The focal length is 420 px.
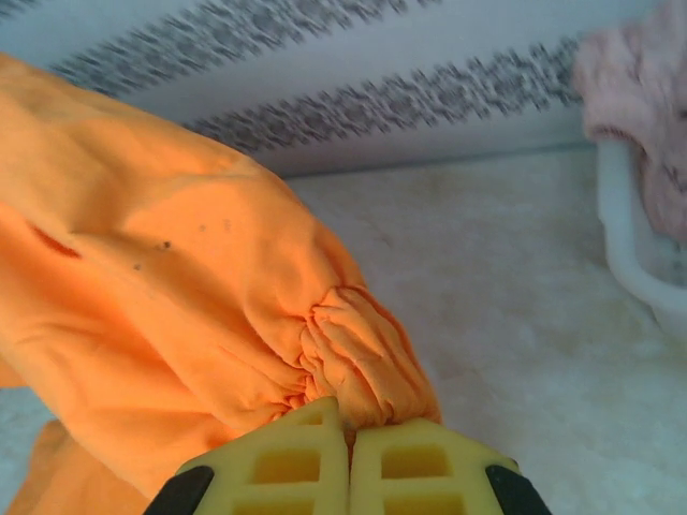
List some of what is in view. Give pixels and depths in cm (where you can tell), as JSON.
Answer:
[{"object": "orange shorts", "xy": [183, 311]}, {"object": "white basket", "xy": [628, 252], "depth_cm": 23.8}]

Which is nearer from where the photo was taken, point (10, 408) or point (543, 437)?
point (543, 437)

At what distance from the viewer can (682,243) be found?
0.312m

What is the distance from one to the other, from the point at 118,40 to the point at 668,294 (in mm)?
632

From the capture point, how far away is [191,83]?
1.829 ft

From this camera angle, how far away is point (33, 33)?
1.853 ft

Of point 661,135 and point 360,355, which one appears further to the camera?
point 661,135

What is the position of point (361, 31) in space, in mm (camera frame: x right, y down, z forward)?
(18, -239, 435)

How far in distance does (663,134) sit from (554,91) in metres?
0.175

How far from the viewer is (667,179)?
11.26 inches

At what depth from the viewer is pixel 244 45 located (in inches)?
19.23

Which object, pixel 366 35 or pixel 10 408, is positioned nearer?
pixel 366 35

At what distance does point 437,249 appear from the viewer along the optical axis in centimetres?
43.0

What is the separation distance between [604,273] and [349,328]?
33.1cm

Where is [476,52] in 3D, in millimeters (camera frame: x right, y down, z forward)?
(132, -210, 418)

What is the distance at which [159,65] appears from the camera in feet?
1.806

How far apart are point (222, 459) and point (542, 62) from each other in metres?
0.460

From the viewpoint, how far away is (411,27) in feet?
1.370
